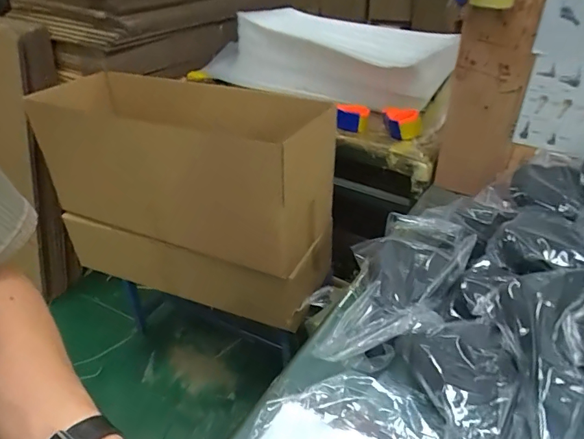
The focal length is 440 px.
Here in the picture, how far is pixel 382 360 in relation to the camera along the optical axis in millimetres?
720

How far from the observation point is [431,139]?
1.195 meters

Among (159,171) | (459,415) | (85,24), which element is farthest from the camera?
(85,24)

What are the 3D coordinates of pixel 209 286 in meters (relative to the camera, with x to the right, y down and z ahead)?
(-0.232, 0.186, 1.228)

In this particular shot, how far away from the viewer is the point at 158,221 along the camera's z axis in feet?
4.126

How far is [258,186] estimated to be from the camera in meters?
1.062

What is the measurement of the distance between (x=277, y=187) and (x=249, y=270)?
0.249 m

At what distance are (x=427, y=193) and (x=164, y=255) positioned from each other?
2.457ft

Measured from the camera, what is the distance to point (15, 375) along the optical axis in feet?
1.023

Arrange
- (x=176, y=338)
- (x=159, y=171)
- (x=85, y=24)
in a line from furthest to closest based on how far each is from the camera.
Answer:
(x=176, y=338) → (x=85, y=24) → (x=159, y=171)

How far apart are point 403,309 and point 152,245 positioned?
0.796 meters

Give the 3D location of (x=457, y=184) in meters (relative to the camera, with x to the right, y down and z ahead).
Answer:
(0.483, -0.101, 1.276)

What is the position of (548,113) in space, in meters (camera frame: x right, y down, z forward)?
(0.549, -0.227, 0.938)

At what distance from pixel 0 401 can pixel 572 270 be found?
0.754 meters

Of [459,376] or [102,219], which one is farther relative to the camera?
[102,219]

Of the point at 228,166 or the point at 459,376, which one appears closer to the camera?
the point at 459,376

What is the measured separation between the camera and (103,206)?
51.30 inches

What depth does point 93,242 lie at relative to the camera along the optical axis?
4.467 ft

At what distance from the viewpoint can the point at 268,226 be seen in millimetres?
1064

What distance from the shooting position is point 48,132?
129.9 cm

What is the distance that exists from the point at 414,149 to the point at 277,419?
30.64 inches

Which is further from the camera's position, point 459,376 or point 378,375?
point 378,375

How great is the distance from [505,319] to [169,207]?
2.965 feet
